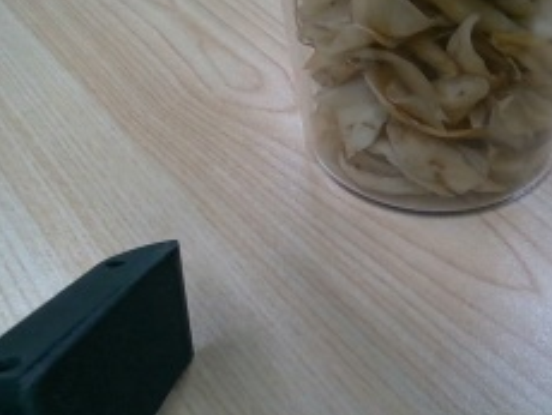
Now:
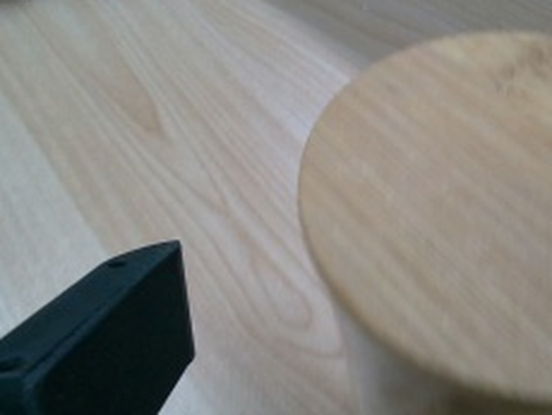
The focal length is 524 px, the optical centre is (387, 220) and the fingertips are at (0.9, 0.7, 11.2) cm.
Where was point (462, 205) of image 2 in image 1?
out of view
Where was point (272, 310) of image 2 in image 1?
[219, 78]
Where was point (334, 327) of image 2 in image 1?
[287, 88]
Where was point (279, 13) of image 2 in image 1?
out of view
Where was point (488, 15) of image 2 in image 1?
out of view
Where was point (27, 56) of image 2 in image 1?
out of view
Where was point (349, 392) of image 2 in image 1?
[302, 138]
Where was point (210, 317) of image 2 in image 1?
[150, 86]
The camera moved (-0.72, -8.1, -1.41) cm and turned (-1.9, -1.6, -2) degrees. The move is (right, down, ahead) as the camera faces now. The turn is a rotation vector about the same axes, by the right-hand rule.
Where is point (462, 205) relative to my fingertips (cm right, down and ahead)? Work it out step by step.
Same point in image 1: out of view, so can't triangulate
Estimated depth ≈ 8.9 cm
Right of the camera = (x − centre x) × depth ÷ focal length = (462 − 387) × 8.9 ÷ 524 = 1.3 cm
Down from the camera = (y − centre y) × depth ÷ focal length = (205 − 220) × 8.9 ÷ 524 = -0.3 cm
From the fingertips = (right, down, depth) − fingertips = (1.3, -0.3, 8.9) − (0.9, 0.7, 11.2) = (0.4, -1.0, -2.3) cm
If I closed now, would that point be between the fingertips? maybe
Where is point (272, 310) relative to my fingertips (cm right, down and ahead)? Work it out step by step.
Same point in image 1: (219, 78)
Lens distortion: small
With the camera's turn undone = (219, 78) rotated by (1.9, 1.6, 2) degrees = (239, 55)
Disparity in y = 55 − 310 = -255 px
Pixels from centre = 55 − 220 = -165 px
Depth = (focal length × move down − pixels from centre × move ahead) ÷ disparity = (524 × (-8.1) − (-165) × (-1.41)) ÷ (-255) = (-4244.4 − 232.65) ÷ (-255) = -4477.05 ÷ (-255) = 17.6 cm
Right of the camera = (x − centre x) × depth ÷ focal length = (272 − 387) × 17.6 ÷ 524 = -3.9 cm
Down from the camera = (y − centre y) × depth ÷ focal length = (310 − 220) × 17.6 ÷ 524 = 3.0 cm
From the fingertips = (right, down, depth) − fingertips = (-3.9, 3.0, 17.6) − (0.9, 0.7, 11.2) = (-4.8, 2.3, 6.4) cm
If I closed now, would that point be between the fingertips? no
